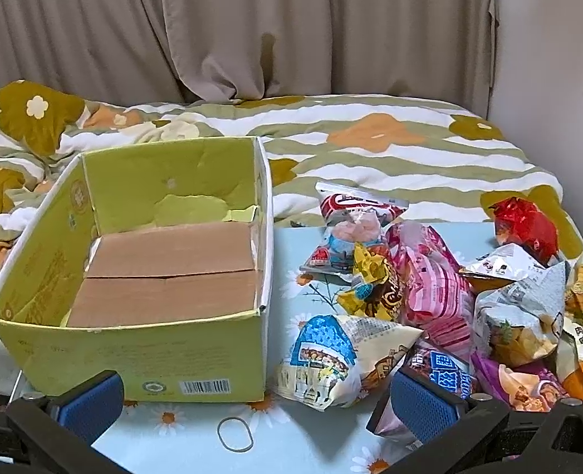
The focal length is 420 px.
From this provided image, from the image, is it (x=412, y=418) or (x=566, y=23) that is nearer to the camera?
(x=412, y=418)

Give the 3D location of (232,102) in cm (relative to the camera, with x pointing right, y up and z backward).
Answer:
(-19.8, 47.1, -138.6)

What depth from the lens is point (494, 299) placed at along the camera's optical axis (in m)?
0.351

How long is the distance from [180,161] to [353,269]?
264 millimetres

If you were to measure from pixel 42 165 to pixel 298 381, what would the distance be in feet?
3.780

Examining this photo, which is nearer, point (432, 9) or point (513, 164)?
point (513, 164)

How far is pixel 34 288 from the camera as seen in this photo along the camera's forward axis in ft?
1.185

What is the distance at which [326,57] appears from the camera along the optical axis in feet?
4.795

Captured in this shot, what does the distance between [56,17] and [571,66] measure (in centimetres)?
175.0

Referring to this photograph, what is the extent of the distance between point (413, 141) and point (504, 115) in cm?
58.1

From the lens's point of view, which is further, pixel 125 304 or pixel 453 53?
pixel 453 53

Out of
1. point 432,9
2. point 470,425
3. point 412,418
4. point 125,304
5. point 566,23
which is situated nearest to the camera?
point 470,425

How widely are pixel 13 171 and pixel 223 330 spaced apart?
106.0cm

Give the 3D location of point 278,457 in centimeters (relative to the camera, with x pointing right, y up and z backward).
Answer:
(-0.9, -18.7, -31.8)

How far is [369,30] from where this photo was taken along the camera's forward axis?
141.2 centimetres

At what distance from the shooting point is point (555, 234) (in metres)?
0.452

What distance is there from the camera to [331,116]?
4.099 ft

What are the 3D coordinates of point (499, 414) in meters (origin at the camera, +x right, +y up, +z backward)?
(0.051, -0.041, -0.085)

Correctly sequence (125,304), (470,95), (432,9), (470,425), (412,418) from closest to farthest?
1. (470,425)
2. (412,418)
3. (125,304)
4. (432,9)
5. (470,95)

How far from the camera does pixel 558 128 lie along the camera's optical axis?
1092mm

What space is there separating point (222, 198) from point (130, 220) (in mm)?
133

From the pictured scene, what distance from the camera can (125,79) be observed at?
1.457 meters

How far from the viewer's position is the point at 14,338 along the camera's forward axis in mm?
279
